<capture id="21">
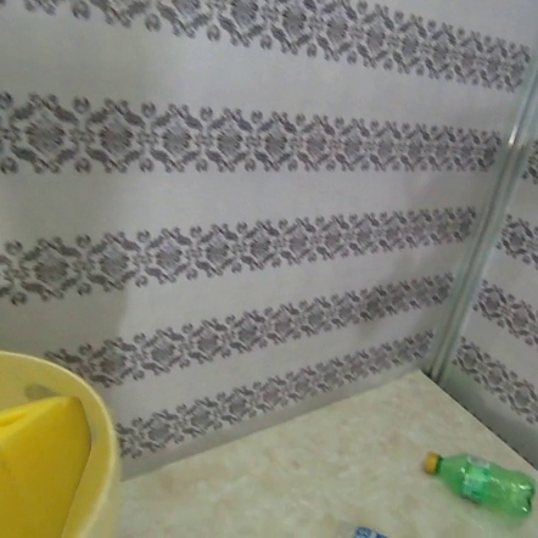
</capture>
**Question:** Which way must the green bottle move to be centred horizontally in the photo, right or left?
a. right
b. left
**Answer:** b. left

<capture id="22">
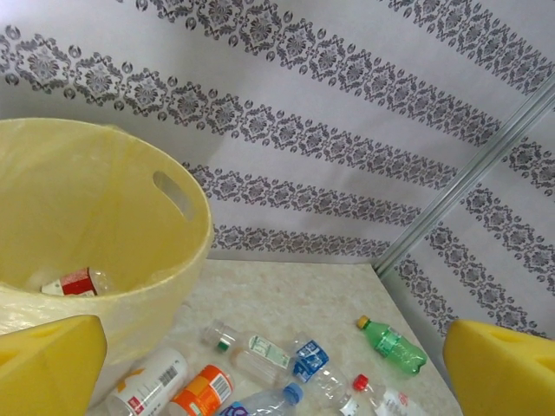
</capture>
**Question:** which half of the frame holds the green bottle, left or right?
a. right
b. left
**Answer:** a. right

